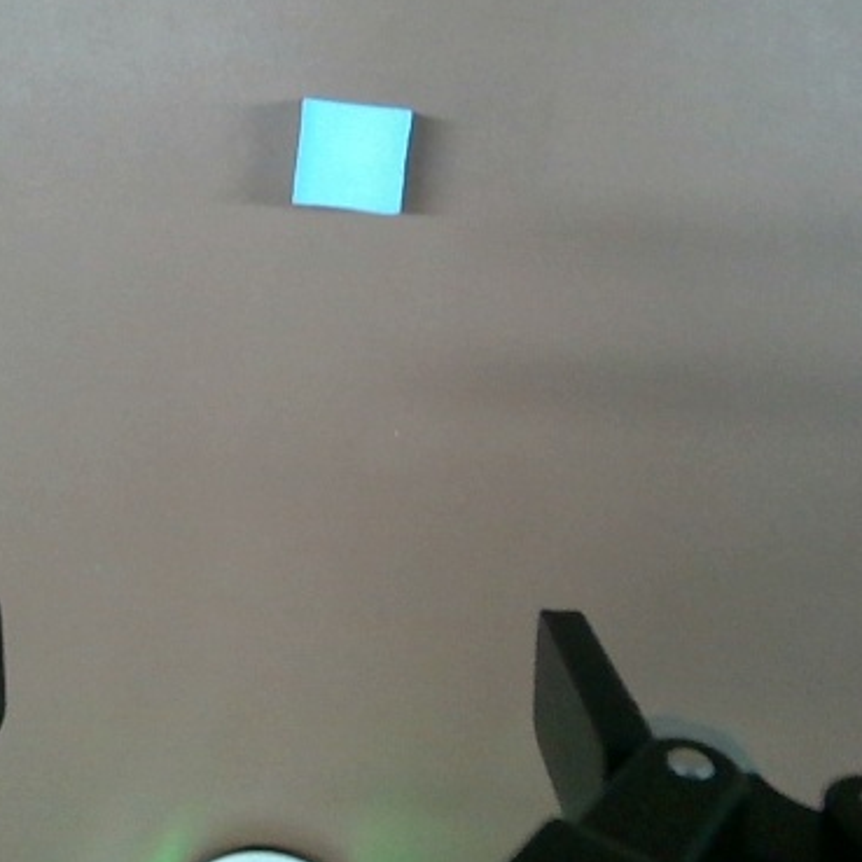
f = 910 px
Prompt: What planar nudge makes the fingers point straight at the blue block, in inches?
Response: right 1.0 inches / up 5.0 inches

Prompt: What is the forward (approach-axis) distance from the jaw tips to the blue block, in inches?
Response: 13.8 inches

